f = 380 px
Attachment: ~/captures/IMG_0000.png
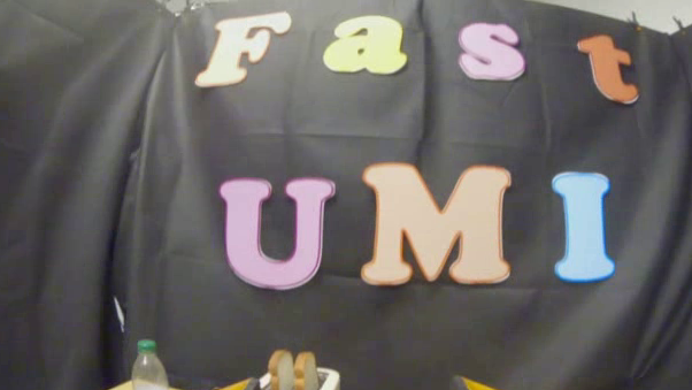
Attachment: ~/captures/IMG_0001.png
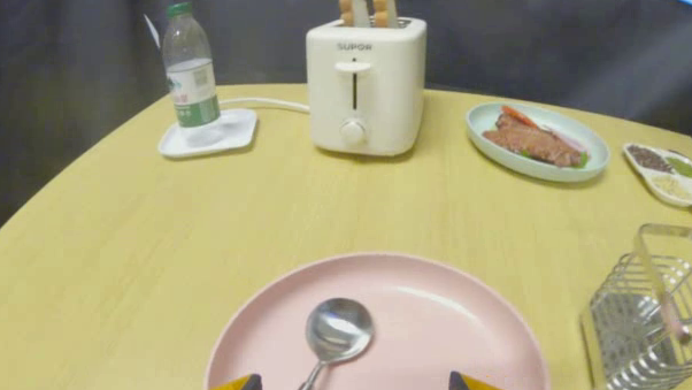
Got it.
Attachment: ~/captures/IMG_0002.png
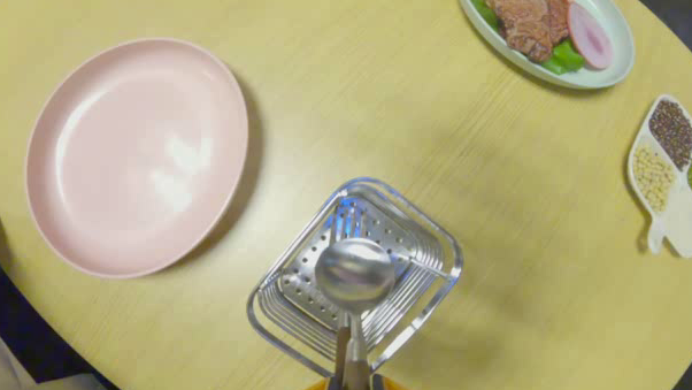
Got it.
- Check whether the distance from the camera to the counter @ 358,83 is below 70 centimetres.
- yes
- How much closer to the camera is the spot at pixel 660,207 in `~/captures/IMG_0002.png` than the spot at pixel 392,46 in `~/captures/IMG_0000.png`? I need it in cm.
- 71.7 centimetres
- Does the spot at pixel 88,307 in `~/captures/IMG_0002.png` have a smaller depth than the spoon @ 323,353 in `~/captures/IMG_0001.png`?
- no
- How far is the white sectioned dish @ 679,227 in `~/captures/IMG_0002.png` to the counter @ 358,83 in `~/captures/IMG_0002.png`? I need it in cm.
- 35.8 centimetres
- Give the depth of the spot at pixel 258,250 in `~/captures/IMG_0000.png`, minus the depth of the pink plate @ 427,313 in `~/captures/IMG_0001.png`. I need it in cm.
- 63.1 centimetres
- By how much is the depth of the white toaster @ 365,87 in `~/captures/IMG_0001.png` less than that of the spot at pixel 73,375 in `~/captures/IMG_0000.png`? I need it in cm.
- 33.3 centimetres
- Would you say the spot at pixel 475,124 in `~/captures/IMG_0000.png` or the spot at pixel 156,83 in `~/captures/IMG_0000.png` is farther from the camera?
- the spot at pixel 156,83 in `~/captures/IMG_0000.png`
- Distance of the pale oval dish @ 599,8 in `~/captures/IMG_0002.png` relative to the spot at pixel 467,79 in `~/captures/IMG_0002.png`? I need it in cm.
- 21.1 centimetres
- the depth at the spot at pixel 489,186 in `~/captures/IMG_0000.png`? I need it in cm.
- 84.8 centimetres
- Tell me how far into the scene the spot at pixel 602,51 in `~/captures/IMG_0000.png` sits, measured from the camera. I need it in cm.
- 88.3 centimetres
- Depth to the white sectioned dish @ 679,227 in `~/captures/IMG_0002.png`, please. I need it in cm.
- 27.2 centimetres
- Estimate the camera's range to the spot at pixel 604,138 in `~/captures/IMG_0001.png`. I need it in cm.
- 51.4 centimetres
